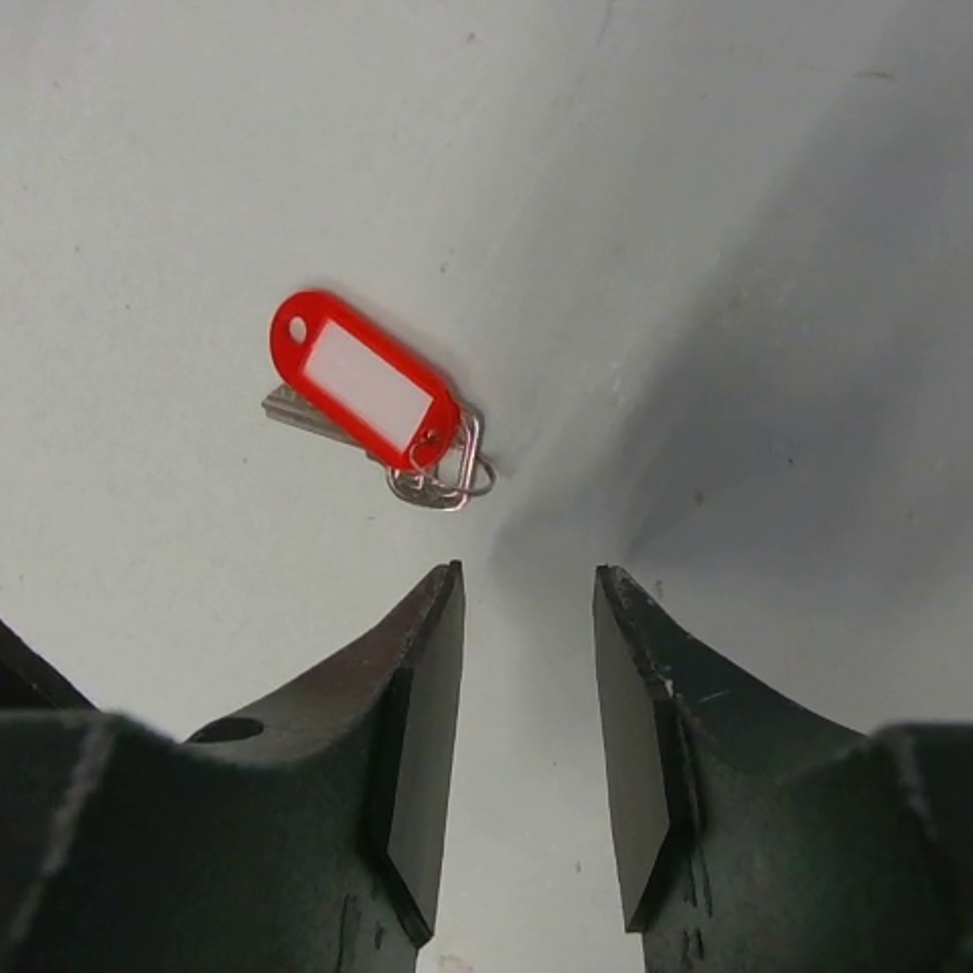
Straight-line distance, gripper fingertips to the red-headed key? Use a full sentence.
From the end effector fingertips to the red-headed key it is 0.063 meters.
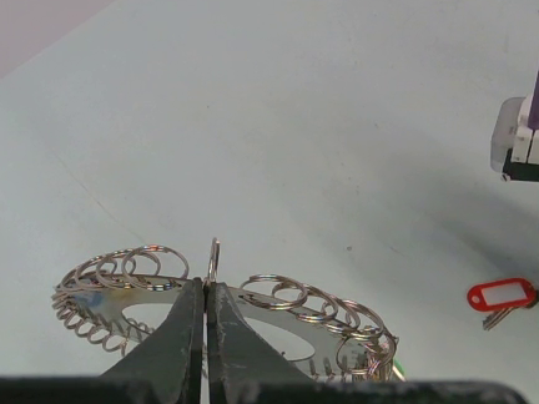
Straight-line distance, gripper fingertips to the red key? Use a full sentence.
From the end effector fingertips to the red key it is 0.333 meters.
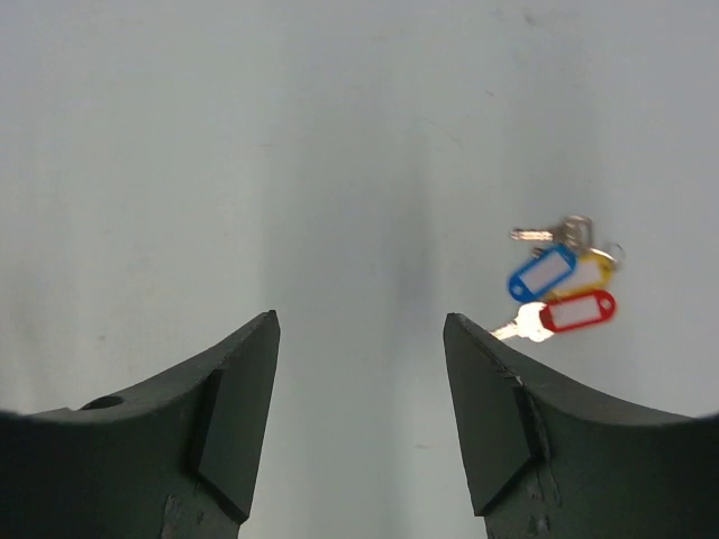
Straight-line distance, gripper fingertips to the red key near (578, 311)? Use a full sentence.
From the end effector fingertips to the red key near (578, 311) it is 0.205 meters.
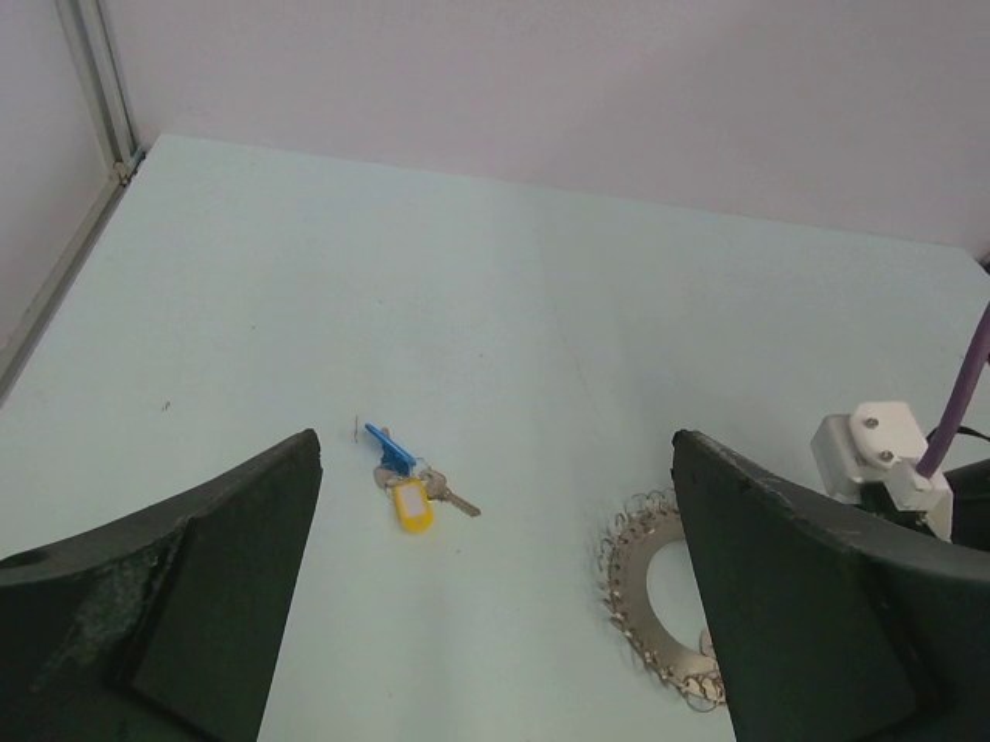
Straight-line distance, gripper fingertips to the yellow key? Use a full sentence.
From the end effector fingertips to the yellow key it is 0.304 meters.
